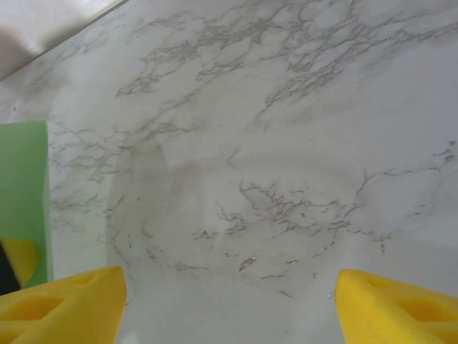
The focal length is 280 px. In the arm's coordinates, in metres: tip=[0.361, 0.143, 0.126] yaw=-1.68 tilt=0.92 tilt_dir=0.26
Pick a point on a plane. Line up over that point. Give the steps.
Plane: at (25, 194)
Spot straight below the gripper: (303, 290)
Error right in the image ≈ -0.188 m
Error up in the image ≈ 0.066 m
Image right, in the arm's axes = (cos(yaw), sin(yaw)) = (cos(-1.68), sin(-1.68)) = (-0.109, -0.994)
Image up, in the arm's axes = (-sin(yaw), cos(yaw)) = (0.994, -0.109)
Move = error right × image right + error up × image up = -0.188 × (-0.109, -0.994) + 0.066 × (0.994, -0.109) = (0.086, 0.180) m
Target = tip + move = (0.361, 0.143) + (0.086, 0.180) = (0.447, 0.323) m
Length of the move = √(0.086² + 0.180²) = 0.199 m
Lined up before the move (within 0.02 m)? 0.199 ≥ 0.02, so no
